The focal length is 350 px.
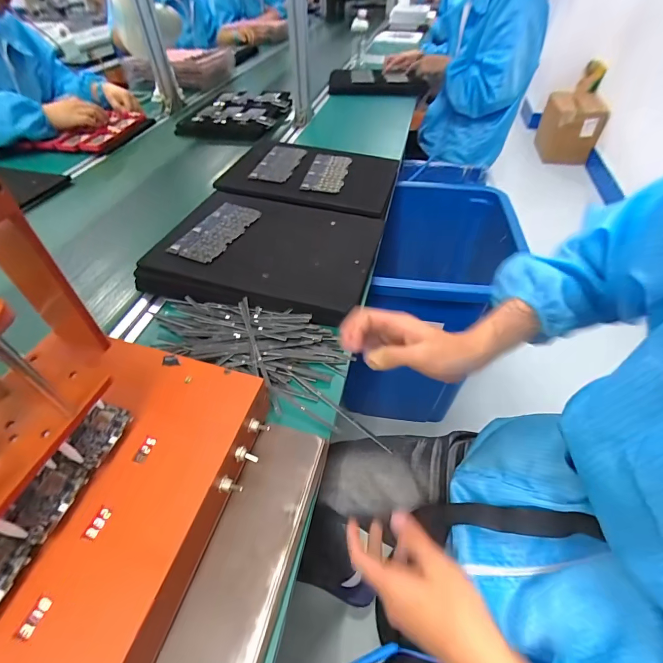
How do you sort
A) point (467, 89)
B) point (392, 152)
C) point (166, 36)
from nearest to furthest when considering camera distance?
1. point (166, 36)
2. point (467, 89)
3. point (392, 152)

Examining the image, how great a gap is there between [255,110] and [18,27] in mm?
588

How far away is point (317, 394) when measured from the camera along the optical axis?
1.415ft

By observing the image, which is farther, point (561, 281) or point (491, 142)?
point (491, 142)

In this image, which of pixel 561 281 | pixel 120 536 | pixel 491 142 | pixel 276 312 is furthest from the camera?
pixel 491 142

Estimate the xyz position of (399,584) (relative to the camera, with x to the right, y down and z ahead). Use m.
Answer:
(0.056, 0.210, 0.293)

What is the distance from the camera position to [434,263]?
3.452 ft

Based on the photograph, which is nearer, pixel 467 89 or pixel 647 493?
pixel 647 493

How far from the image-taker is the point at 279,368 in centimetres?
44.1

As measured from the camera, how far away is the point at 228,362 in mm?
434

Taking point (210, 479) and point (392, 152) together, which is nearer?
point (210, 479)

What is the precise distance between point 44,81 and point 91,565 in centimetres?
120.5

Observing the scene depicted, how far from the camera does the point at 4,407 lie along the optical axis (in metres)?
0.255

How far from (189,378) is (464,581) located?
0.300 m

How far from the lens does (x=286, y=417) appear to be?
1.353ft

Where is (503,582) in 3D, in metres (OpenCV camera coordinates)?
(0.160, 0.233, 0.328)

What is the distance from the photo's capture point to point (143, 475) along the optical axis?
29.9 centimetres

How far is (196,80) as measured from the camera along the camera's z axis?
43.62 inches

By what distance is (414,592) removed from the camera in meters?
0.283

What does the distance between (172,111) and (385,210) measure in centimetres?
66.5

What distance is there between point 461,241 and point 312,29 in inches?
61.61

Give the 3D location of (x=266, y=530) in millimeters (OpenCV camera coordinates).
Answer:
(-60, 182, 322)

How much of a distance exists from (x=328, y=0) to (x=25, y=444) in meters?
2.054
